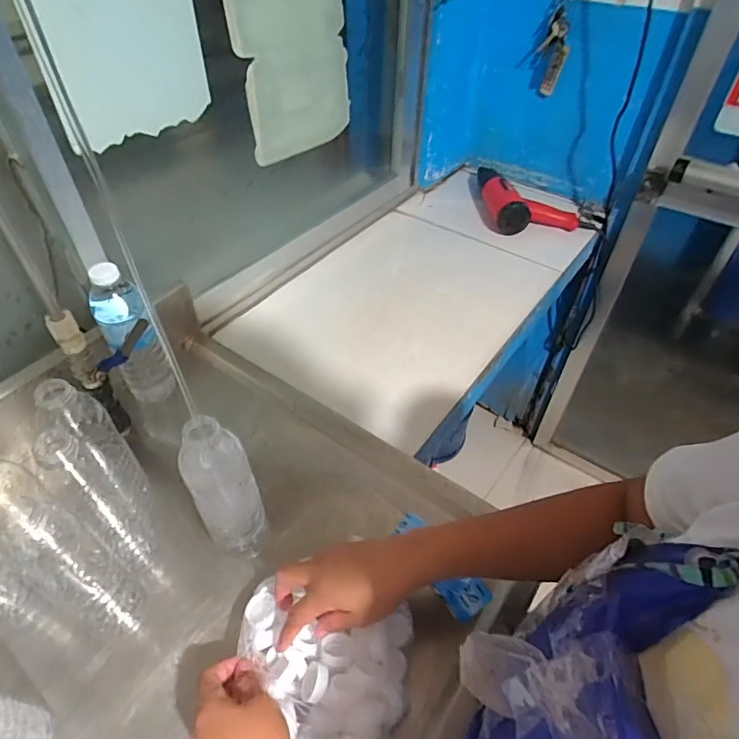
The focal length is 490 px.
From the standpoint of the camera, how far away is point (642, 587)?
25.4cm

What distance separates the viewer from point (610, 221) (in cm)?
113.2

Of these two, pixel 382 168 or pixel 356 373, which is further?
pixel 382 168

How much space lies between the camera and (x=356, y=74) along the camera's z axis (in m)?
1.121

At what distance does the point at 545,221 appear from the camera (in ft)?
3.552

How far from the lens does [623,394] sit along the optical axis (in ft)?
6.587

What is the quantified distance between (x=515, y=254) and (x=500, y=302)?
162 millimetres

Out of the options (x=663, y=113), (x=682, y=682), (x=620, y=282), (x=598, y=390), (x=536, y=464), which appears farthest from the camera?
(x=598, y=390)

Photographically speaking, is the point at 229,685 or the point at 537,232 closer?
the point at 229,685

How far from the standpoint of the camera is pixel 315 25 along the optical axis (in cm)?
74.7

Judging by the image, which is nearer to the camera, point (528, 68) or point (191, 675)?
point (191, 675)

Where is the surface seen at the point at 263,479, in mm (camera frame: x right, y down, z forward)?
(-134, 140, 618)

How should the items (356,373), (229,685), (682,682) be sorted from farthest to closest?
1. (356,373)
2. (229,685)
3. (682,682)

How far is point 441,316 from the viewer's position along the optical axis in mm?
914

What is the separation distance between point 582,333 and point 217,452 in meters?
1.192

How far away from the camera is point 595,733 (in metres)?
0.221

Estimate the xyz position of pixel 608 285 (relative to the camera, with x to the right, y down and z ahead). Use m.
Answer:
(0.611, -0.215, 1.250)

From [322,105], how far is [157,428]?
1.970ft

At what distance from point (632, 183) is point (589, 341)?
45.6 centimetres

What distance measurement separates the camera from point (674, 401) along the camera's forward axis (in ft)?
6.431

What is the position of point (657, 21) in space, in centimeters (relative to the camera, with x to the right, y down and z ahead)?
(54.0, -65.2, 91.4)

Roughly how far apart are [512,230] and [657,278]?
1.315 meters

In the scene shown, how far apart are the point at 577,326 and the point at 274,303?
888 mm
